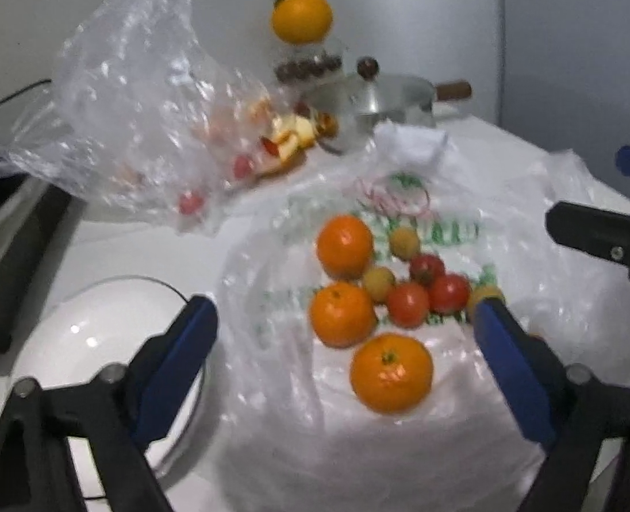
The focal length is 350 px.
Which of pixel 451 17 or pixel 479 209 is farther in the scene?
pixel 451 17

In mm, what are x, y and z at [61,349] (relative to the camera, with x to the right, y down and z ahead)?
(-206, 84, 226)

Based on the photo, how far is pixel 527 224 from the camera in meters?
0.250

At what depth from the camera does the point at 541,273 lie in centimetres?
22.5

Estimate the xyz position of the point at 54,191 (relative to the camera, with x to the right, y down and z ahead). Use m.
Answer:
(-0.349, -0.070, 0.368)

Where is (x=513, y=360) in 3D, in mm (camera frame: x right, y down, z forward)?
(53, 31, 83)

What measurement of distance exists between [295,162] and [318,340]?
0.853 feet

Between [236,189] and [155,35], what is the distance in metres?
0.193

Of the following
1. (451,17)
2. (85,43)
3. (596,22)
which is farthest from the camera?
(451,17)

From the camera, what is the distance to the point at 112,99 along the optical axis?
279mm

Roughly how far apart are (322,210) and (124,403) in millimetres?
237

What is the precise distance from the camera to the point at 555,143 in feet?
1.552

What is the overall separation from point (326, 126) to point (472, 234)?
0.732 ft

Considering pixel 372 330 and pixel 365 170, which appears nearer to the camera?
pixel 372 330

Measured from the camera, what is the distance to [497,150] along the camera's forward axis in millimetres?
377

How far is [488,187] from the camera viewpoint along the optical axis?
0.277 meters

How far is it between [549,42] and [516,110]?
0.511 ft

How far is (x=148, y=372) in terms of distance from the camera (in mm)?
78

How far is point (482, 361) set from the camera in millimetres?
191

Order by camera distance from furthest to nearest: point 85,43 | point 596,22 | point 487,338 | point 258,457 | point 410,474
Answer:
point 596,22 > point 85,43 > point 258,457 > point 410,474 > point 487,338

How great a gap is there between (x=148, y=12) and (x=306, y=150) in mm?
264

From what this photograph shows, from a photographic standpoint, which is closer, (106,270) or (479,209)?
(479,209)

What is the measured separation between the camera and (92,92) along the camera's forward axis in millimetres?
260
